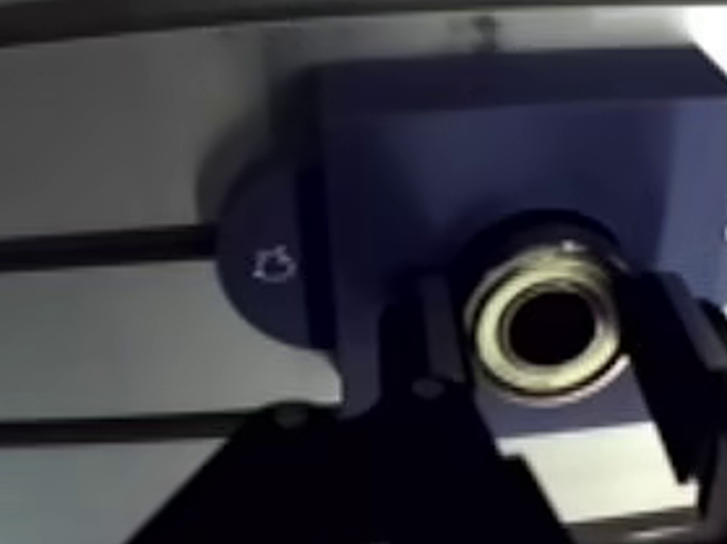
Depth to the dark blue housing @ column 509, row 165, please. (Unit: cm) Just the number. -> 16.9
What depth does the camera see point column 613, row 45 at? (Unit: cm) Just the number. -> 18.3
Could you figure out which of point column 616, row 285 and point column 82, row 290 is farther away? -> point column 82, row 290
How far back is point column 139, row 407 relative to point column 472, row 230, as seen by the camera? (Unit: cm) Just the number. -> 4.8
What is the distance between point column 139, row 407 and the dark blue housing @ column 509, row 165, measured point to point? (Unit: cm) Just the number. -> 10.6
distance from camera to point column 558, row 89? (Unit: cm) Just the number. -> 16.8
